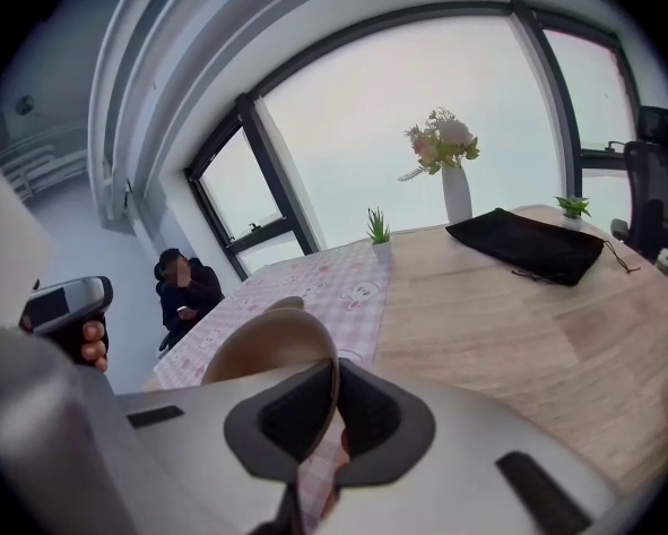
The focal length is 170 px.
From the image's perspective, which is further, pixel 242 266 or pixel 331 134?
pixel 242 266

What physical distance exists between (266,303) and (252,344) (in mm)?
401

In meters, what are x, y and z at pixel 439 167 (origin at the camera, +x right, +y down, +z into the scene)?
(0.270, -0.260, 0.366)

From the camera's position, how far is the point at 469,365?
147 millimetres

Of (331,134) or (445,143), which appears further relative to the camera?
(331,134)

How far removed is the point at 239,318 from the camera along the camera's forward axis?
48.7cm

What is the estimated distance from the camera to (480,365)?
14.0 centimetres

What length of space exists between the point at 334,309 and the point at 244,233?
1426mm

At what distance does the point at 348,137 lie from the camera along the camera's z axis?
79.4 centimetres

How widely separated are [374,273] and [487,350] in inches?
11.57

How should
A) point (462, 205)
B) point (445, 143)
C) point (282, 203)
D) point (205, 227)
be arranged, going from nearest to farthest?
point (445, 143) < point (462, 205) < point (282, 203) < point (205, 227)

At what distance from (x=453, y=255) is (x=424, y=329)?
0.228 metres

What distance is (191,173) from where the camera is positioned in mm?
1207

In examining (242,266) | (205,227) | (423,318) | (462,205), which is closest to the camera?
(423,318)

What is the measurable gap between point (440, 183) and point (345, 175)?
0.517m

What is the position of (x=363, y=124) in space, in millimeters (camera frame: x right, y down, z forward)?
(148, -740, 736)

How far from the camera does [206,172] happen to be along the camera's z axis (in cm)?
119.7

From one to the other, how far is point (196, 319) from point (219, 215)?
95.8 centimetres

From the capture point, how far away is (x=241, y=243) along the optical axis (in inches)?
57.33

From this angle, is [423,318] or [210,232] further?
[210,232]

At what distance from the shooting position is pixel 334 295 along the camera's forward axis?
397 millimetres

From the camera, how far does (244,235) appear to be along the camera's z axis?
4.646ft

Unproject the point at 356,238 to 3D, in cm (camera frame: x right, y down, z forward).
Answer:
(14.7, -19.3, 109.8)
